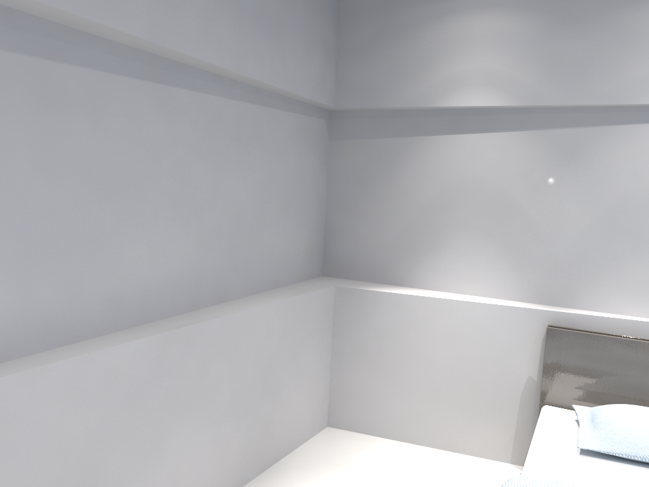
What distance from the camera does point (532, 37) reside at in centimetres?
304

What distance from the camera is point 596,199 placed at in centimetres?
302

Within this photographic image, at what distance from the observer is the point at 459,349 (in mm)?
3222

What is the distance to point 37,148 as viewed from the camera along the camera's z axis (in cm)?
183

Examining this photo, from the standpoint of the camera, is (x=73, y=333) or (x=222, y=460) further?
(x=222, y=460)

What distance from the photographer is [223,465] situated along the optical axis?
8.67ft

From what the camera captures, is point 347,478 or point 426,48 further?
point 426,48

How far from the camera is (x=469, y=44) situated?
318cm

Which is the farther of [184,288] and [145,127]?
[184,288]

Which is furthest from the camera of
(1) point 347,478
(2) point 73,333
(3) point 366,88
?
(3) point 366,88

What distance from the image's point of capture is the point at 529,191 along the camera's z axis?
3.17 m

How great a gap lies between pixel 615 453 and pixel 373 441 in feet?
4.67

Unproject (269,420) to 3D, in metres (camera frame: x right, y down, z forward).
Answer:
(-0.29, 0.93, 2.96)

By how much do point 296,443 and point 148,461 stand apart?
1.17m

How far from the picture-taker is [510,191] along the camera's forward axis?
322cm

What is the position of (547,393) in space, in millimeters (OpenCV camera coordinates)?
(1184, 795, 2979)

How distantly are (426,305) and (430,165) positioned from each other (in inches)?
33.4

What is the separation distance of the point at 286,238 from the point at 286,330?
582 mm

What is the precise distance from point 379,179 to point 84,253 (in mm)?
2009

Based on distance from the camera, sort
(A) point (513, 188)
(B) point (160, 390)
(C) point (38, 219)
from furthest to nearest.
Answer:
(A) point (513, 188), (B) point (160, 390), (C) point (38, 219)

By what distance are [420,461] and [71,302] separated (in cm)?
210

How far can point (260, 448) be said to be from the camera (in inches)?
114

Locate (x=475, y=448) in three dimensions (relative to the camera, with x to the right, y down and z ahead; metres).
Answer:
(0.87, 1.18, 3.24)
